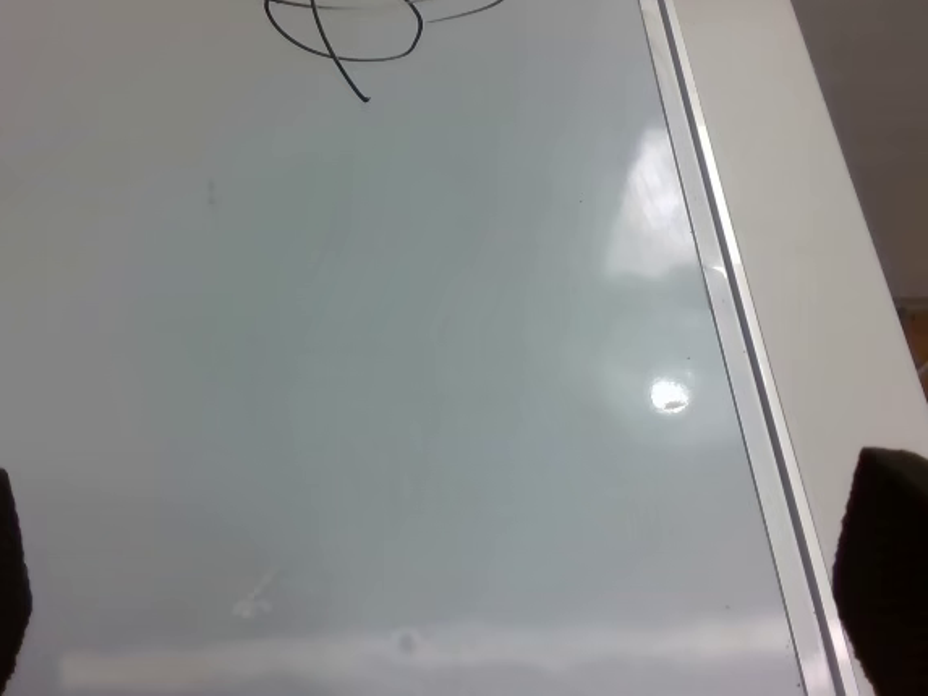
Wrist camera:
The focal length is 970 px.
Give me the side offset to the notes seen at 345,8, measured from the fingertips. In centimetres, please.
Left by 3.4 centimetres.
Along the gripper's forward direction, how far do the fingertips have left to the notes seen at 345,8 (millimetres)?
428 millimetres.
